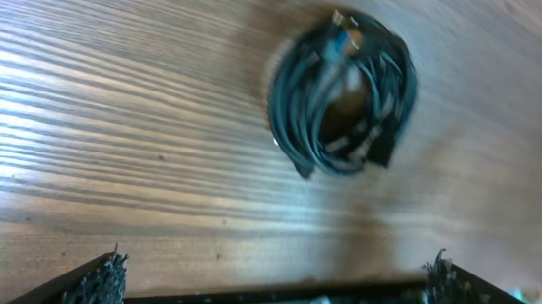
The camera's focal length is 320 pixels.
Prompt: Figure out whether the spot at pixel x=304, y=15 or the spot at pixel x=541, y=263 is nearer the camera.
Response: the spot at pixel x=304, y=15

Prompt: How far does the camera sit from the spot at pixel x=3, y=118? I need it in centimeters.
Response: Depth: 19.7 cm.

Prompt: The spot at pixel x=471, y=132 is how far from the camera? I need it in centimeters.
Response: 33.6 cm or so.

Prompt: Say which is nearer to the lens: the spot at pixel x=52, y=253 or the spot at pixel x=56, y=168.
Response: The closer one is the spot at pixel x=56, y=168.

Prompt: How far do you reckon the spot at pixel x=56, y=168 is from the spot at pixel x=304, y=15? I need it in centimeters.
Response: Estimated: 20.0 cm.

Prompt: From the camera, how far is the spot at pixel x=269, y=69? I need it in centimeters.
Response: Roughly 23.2 cm from the viewpoint.

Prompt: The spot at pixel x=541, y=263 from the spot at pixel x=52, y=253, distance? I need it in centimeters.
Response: I'd say 81.3 cm.

